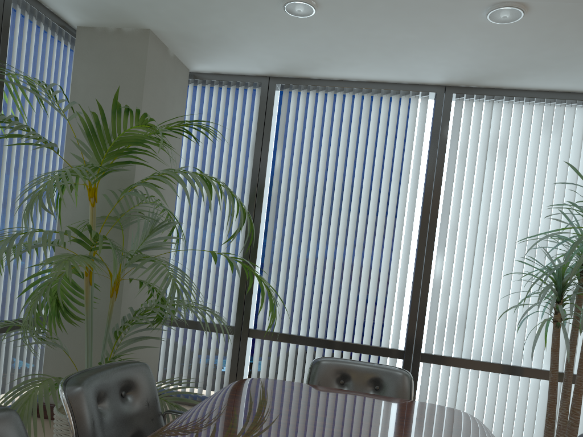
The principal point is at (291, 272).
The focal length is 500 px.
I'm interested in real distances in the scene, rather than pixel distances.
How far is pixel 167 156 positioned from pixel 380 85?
192 cm

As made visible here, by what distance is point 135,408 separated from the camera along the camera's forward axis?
7.96 ft

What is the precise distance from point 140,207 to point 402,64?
2315mm

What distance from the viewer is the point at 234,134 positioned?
4.65m

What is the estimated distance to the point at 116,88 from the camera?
3.79 meters

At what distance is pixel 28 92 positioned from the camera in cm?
366

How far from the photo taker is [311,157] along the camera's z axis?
4559 mm

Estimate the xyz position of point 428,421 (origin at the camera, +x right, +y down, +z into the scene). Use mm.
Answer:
(668, 730, 2440)

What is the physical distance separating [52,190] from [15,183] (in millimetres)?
1471

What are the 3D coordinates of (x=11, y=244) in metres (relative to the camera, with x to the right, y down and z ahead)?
(-1.34, -0.13, 2.41)

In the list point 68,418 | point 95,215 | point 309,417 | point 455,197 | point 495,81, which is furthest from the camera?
point 455,197

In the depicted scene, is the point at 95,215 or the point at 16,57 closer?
the point at 95,215

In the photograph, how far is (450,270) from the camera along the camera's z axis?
4.31m

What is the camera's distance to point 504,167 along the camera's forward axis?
13.8 ft

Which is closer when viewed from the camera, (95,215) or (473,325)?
(95,215)

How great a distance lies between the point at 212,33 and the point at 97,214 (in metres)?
1.60

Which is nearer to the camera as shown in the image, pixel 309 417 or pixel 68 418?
pixel 68 418

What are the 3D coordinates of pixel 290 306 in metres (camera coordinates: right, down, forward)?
(-0.01, 0.32, 4.54)

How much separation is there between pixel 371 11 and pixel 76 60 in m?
2.27

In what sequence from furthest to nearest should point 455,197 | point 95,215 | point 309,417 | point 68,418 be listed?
point 455,197 > point 95,215 > point 309,417 > point 68,418

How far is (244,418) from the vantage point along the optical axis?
86.0 inches

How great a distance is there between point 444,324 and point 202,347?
2.20 meters

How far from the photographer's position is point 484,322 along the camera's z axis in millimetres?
4259
